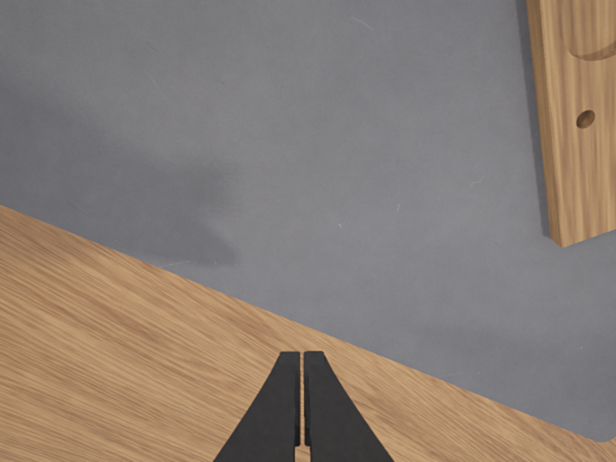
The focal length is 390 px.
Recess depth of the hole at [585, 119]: 0.005 m
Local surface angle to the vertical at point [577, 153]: 90°
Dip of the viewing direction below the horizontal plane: 60°
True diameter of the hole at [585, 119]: 0.007 m
